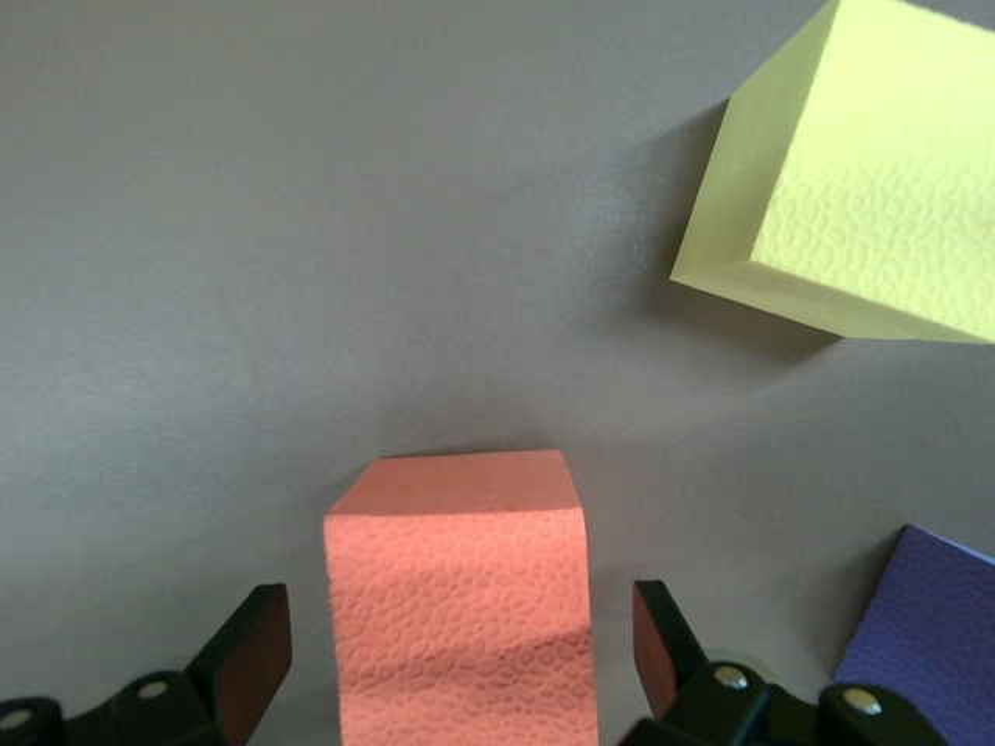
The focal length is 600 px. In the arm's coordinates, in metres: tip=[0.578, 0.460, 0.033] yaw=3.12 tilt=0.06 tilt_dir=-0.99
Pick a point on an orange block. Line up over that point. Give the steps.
Orange block: at (457, 552)
Going straight down, the gripper lands at: (461, 594)
Error right in the image ≈ 0.002 m
Error up in the image ≈ 0.022 m
Image right, in the arm's axes = (cos(yaw), sin(yaw)) = (cos(3.12), sin(3.12)) = (-1.000, 0.022)
Image up, in the arm's axes = (-sin(yaw), cos(yaw)) = (-0.022, -1.000)
Move = error right * image right + error up * image up = 0.002 * (-1.000, 0.022) + 0.022 * (-0.022, -1.000) = (-0.002, -0.022) m
Target = tip + move = (0.578, 0.460) + (-0.002, -0.022) = (0.576, 0.438) m
Distance to move = sqrt((-0.002)^2 + (-0.022)^2) = 0.022 m
Lined up before moving (within 0.02 m)? 0.022 >= 0.02, so no
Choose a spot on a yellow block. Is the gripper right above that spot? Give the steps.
Yellow block: at (844, 213)
Going straight down, the gripper lands at: (461, 594)
Error right in the image ≈ 0.087 m
Error up in the image ≈ 0.096 m
Image right, in the arm's axes = (cos(yaw), sin(yaw)) = (cos(3.12), sin(3.12)) = (-1.000, 0.022)
Image up, in the arm's axes = (-sin(yaw), cos(yaw)) = (-0.022, -1.000)
Move = error right * image right + error up * image up = 0.087 * (-1.000, 0.022) + 0.096 * (-0.022, -1.000) = (-0.089, -0.094) m
Target = tip + move = (0.578, 0.460) + (-0.089, -0.094) = (0.489, 0.366) m
Distance to move = sqrt((-0.089)^2 + (-0.094)^2) = 0.129 m
Lined up (within 0.02 m)? 0.129 >= 0.02, so no
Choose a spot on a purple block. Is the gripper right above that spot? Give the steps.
Purple block: at (924, 641)
Going straight down, the gripper lands at: (461, 594)
Error right in the image ≈ 0.133 m
Error up in the image ≈ -0.020 m
Image right, in the arm's axes = (cos(yaw), sin(yaw)) = (cos(3.12), sin(3.12)) = (-1.000, 0.022)
Image up, in the arm's axes = (-sin(yaw), cos(yaw)) = (-0.022, -1.000)
Move = error right * image right + error up * image up = 0.133 * (-1.000, 0.022) + (-0.020) * (-0.022, -1.000) = (-0.133, 0.023) m
Target = tip + move = (0.578, 0.460) + (-0.133, 0.023) = (0.445, 0.483) m
Distance to move = sqrt((-0.133)^2 + 0.023^2) = 0.135 m
Lined up (within 0.02 m)? 0.135 >= 0.02, so no
